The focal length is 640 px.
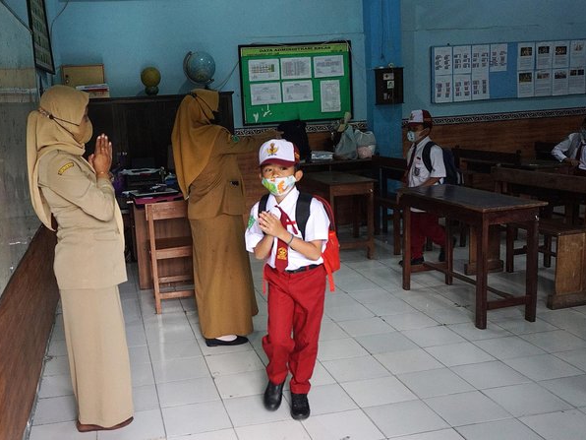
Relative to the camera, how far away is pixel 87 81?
6317 mm

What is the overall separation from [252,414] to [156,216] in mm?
2000

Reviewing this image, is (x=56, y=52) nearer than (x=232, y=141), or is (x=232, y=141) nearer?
(x=232, y=141)

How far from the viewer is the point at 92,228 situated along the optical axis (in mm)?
2735

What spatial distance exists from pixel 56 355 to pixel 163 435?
53.1 inches

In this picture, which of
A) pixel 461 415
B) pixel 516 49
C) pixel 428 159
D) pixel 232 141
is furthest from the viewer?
pixel 516 49

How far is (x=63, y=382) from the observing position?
3.54m

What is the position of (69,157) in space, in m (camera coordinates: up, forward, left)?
(0.26, 2.67, 0.93)

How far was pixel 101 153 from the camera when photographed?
2.76m

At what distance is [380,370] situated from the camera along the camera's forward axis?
139 inches

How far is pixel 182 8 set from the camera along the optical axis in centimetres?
667

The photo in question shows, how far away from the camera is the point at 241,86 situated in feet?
22.7

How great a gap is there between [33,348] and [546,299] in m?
3.41

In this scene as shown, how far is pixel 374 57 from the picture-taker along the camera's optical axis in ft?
23.5

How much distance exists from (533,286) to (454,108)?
3.97m

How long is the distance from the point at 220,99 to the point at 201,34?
0.91m

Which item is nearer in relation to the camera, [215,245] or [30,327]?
[30,327]

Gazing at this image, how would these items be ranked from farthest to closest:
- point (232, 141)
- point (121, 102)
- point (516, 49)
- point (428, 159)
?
point (516, 49), point (121, 102), point (428, 159), point (232, 141)

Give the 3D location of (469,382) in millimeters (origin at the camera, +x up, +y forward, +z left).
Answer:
(-841, 3330, -915)

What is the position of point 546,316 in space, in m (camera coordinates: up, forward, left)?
(-0.64, 4.28, -1.69)

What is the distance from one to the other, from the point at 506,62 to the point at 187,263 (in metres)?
4.77

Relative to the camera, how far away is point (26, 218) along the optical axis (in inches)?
127

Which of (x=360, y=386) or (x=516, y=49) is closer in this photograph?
(x=360, y=386)
